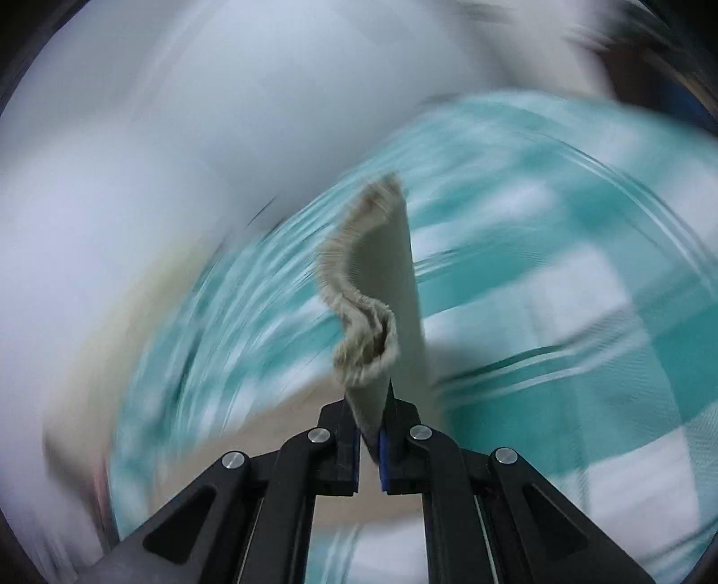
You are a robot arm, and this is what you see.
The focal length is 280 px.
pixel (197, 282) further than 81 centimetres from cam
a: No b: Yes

b

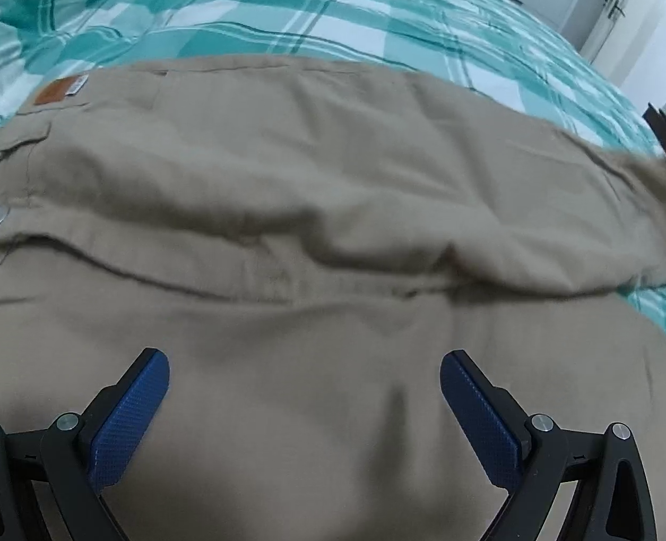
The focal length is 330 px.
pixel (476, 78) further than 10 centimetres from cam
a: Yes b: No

a

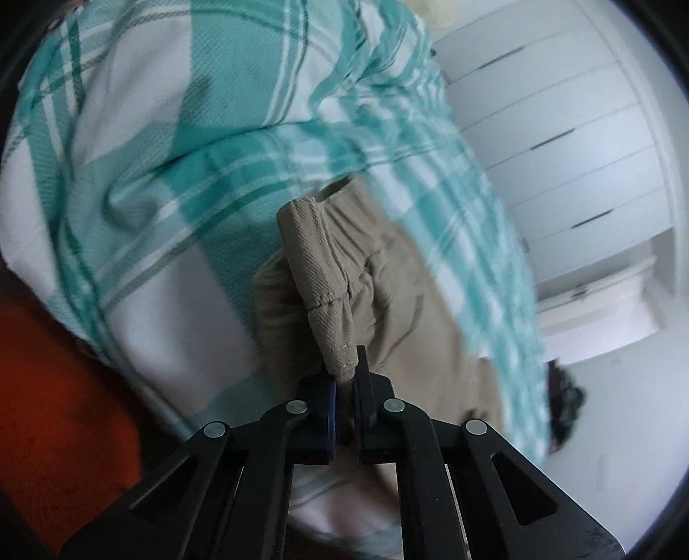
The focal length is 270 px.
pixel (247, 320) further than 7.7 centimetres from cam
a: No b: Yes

b

